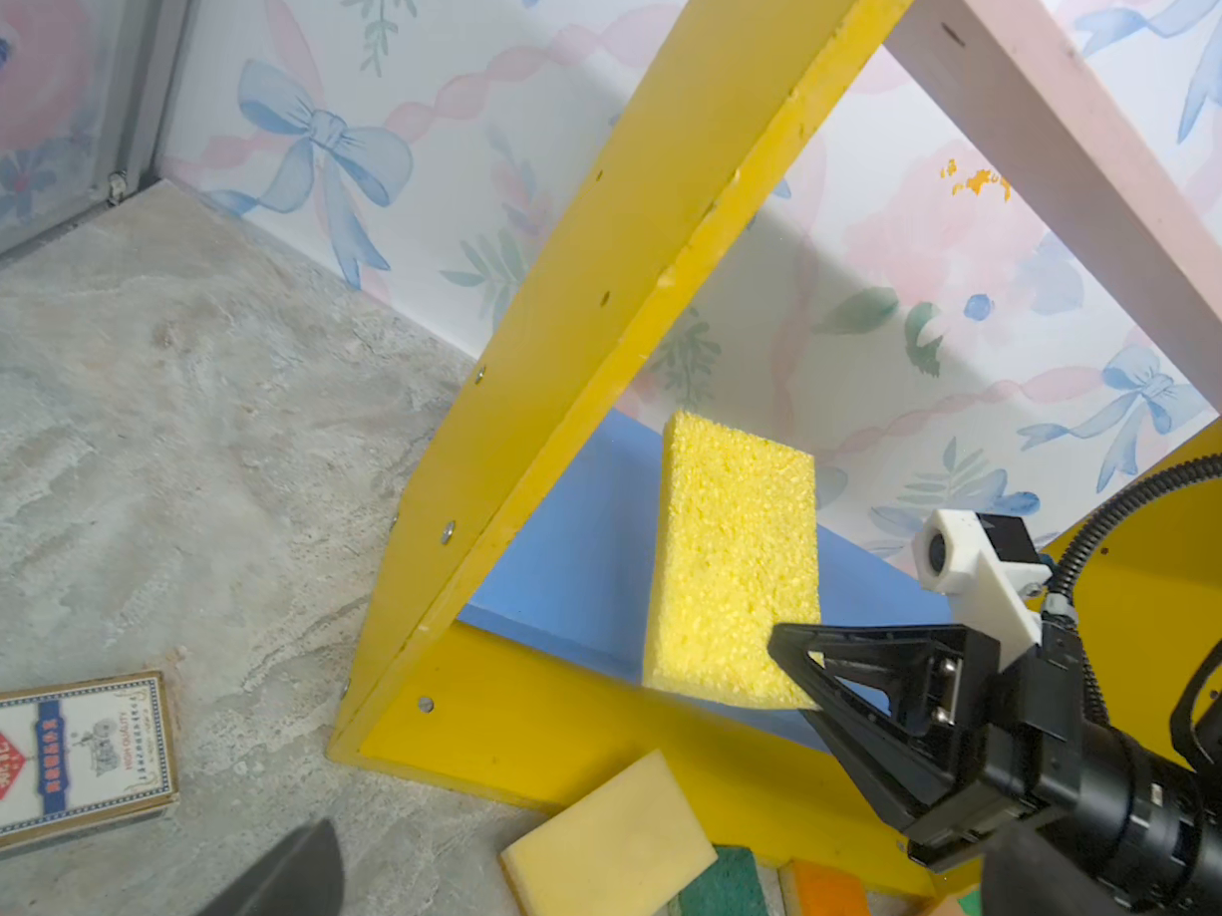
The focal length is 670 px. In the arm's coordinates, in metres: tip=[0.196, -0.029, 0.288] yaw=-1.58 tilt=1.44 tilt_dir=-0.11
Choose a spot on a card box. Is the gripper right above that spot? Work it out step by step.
Card box: at (19, 772)
Spot straight below the gripper: below the picture
Offset right in the picture ~ -0.115 m
Offset up in the picture ~ 0.105 m
Picture right, in the arm's axes = (cos(yaw), sin(yaw)) = (cos(-1.58), sin(-1.58)) = (-0.009, -1.000)
Picture up, in the arm's axes = (-sin(yaw), cos(yaw)) = (1.000, -0.009)
Move = offset right * picture right + offset up * picture up = -0.115 * (-0.009, -1.000) + 0.105 * (1.000, -0.009) = (0.106, 0.114) m
New position = tip + move = (0.196, -0.029) + (0.106, 0.114) = (0.302, 0.085) m
Distance to move = sqrt(0.106**2 + 0.114**2) = 0.156 m
Lined up (within 0.02 m)? 0.156 >= 0.02, so no
